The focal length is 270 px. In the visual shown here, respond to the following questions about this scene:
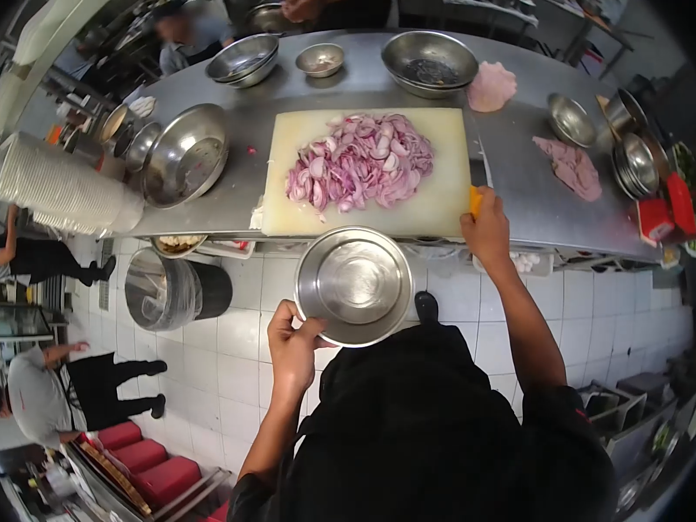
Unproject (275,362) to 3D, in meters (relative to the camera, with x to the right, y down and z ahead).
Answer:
(-0.089, 0.126, 0.305)

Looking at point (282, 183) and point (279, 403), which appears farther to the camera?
point (282, 183)

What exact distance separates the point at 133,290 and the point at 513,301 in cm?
148.0

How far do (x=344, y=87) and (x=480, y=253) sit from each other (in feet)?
1.74

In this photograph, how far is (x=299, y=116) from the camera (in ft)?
1.79

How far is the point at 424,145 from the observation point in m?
0.48

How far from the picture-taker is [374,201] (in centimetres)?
51.1

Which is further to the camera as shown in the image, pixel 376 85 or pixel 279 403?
pixel 376 85

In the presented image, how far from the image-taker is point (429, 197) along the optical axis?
489mm

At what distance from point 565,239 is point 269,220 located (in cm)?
69.4

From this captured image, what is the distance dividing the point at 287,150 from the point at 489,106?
50.6 centimetres

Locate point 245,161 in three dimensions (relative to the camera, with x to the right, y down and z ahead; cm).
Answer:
(-25.2, -25.0, 59.8)

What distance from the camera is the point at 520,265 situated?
1047 mm

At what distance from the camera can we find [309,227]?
51.4 centimetres

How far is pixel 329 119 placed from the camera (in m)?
0.54

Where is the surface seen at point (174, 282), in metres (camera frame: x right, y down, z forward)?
(-0.728, 0.086, 0.948)

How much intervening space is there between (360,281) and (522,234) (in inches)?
14.78

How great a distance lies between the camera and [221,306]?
4.883 ft

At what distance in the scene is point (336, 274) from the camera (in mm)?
447

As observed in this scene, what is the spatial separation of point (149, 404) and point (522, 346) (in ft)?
7.02
